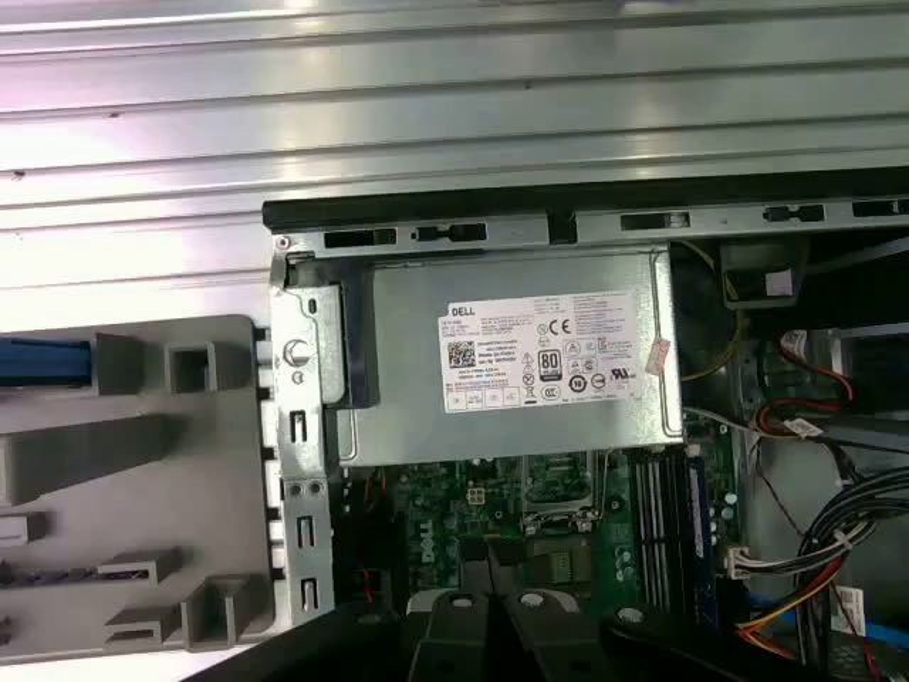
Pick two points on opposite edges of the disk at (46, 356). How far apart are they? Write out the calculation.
Real size ≈ 2.4 cm
Opposite edges: (46, 340), (46, 385)
Size in pixels = 385 - 340 = 45 px
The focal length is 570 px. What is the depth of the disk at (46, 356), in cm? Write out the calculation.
Depth = focal length × real size / size in pixels = 570 × 2.4 / 45 = 30.4 cm
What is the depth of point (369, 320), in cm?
21.7
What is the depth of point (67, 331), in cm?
36.9
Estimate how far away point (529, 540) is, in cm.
35.4
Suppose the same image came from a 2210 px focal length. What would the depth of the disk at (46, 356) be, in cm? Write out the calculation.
Depth = focal length × real size / size in pixels = 2210 × 2.4 / 45 = 117.9 cm
